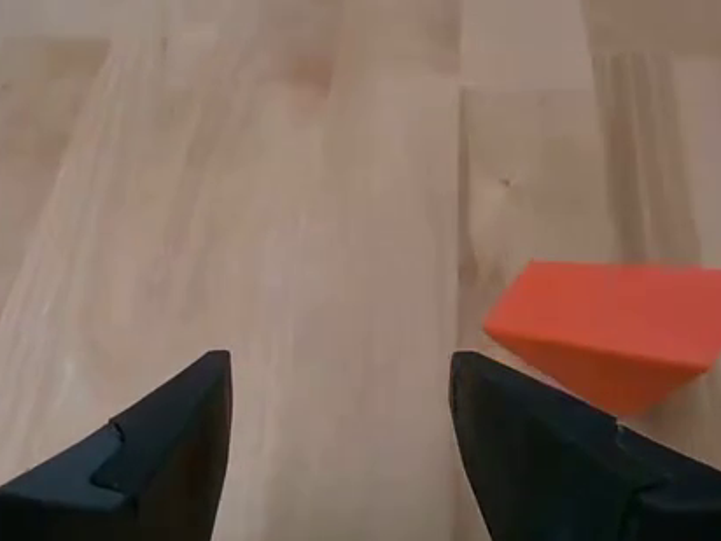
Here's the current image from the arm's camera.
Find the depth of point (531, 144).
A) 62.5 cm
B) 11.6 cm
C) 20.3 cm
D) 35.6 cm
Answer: C
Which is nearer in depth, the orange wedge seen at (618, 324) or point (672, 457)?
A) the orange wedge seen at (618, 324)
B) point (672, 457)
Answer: B
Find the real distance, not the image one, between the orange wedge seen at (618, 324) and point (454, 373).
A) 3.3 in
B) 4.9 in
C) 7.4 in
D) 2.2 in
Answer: D
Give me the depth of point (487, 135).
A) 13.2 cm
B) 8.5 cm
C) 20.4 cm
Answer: C
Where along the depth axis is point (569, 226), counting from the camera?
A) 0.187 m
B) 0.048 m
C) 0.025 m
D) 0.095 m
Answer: A
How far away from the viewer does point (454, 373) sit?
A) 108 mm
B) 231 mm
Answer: A
